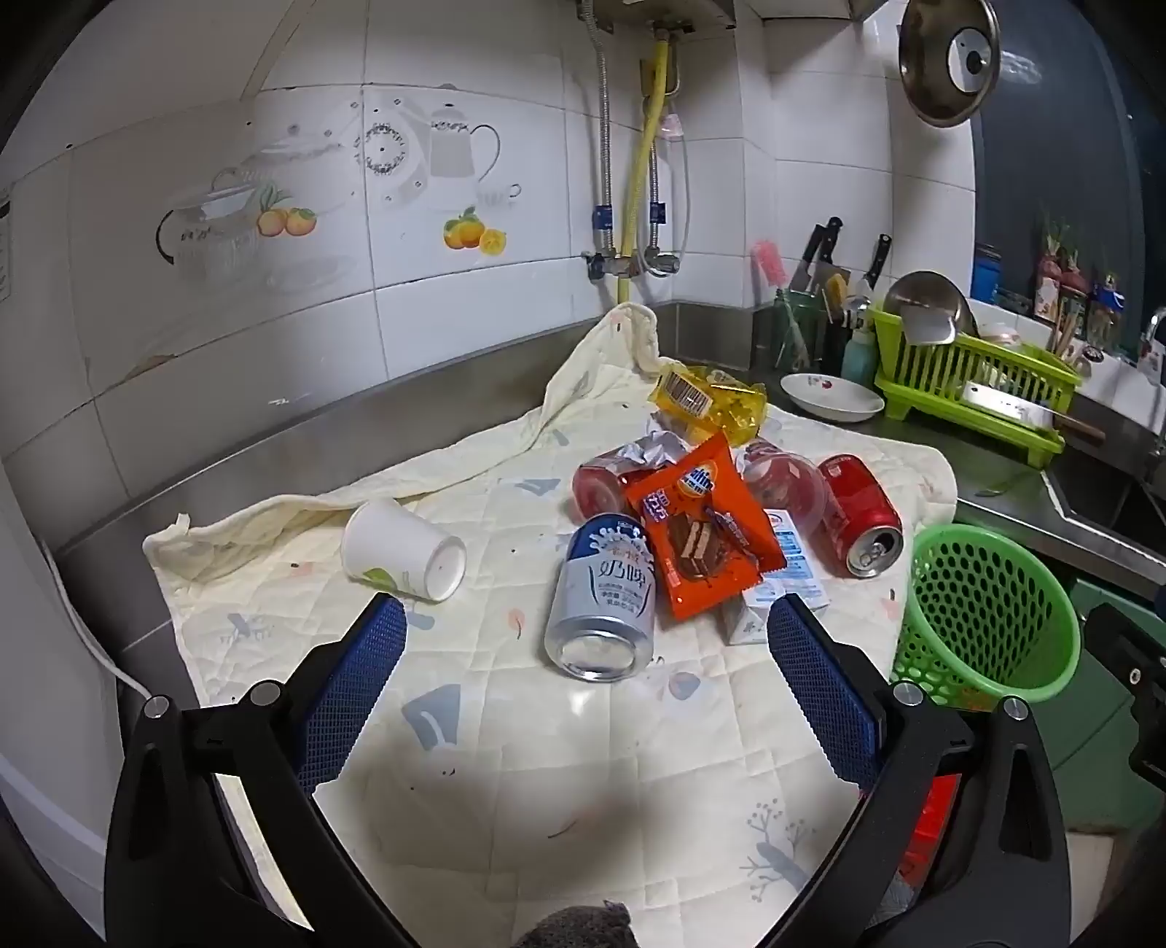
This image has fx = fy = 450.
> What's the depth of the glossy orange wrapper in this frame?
0.295 m
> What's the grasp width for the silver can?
0.063 m
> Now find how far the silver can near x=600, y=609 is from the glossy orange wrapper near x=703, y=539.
0.093 m
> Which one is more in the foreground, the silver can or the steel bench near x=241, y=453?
the silver can
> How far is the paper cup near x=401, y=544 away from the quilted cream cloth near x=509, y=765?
0.177 m
